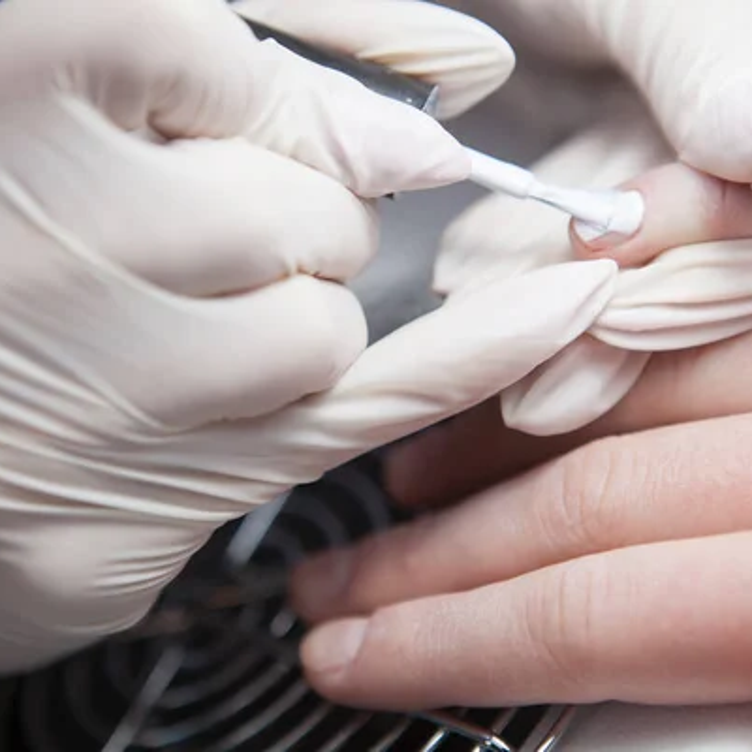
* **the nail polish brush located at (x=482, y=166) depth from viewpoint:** 0.22 m
